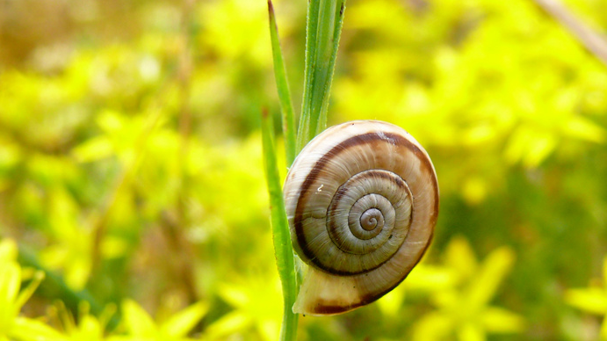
does the camera sit more than 3 cm from the spot at (x=375, y=235)
Reply YES or NO. YES.
does the camera sit more than 10 cm from the snail shell
Reply YES or NO. NO.
does the camera sit more than 6 cm from the spot at (x=474, y=277)
Reply YES or NO. YES.
